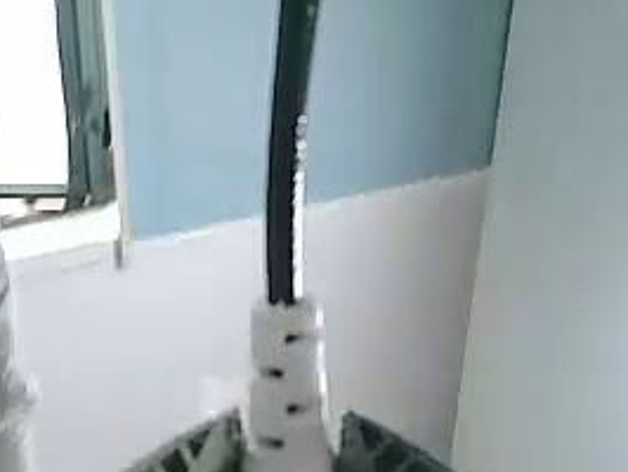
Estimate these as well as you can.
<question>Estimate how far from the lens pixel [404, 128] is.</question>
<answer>Approximately 2639 mm.</answer>
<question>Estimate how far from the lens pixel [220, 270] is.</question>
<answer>Approximately 2538 mm.</answer>
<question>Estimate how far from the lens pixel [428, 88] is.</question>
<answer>Approximately 2612 mm.</answer>
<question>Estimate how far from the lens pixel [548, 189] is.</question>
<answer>Approximately 2610 mm.</answer>
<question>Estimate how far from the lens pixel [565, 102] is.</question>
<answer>Approximately 2479 mm.</answer>
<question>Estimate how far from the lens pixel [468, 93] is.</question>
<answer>Approximately 2682 mm.</answer>
